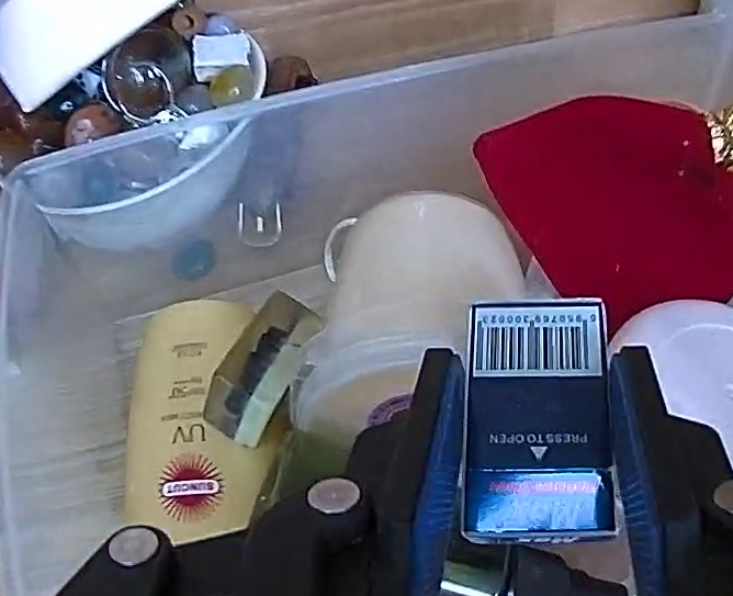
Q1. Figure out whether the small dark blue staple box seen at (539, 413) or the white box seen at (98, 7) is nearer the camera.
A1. The small dark blue staple box, it seems.

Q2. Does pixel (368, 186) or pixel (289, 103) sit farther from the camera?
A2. I'd go with pixel (368, 186).

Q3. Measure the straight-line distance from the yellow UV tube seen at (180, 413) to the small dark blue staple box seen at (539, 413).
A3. About 10.4 cm, straight-line.

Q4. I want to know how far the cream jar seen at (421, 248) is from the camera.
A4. 16.7 cm or so.

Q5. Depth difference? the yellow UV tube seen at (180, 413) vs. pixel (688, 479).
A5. It's 10.1 cm farther away.

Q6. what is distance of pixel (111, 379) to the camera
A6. Close to 22.2 cm.

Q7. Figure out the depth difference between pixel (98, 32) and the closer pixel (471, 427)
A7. Looks like 6.6 cm.

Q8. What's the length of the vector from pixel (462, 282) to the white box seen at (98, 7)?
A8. ~13.8 cm

